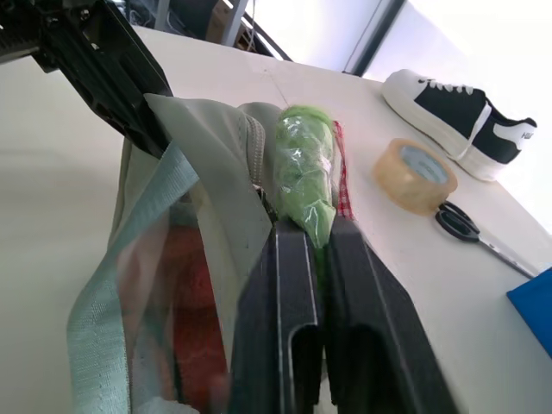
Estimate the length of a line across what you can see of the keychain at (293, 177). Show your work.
True size ≈ 1.6 cm
Edges: (273, 178), (332, 176)
Size in pixels = √((332 − 273)² + (178 − 176)²) = 59 px
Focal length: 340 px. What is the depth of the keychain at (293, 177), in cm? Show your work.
Depth = focal length × true size / size in pixels = 340 × 1.6 / 59 = 9.2 cm
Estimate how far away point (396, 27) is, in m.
1.093
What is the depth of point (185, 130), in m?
0.130
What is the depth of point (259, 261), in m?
0.068
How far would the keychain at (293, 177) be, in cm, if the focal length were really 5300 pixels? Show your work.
Depth = focal length × true size / size in pixels = 5300 × 1.6 / 59 = 143.7 cm
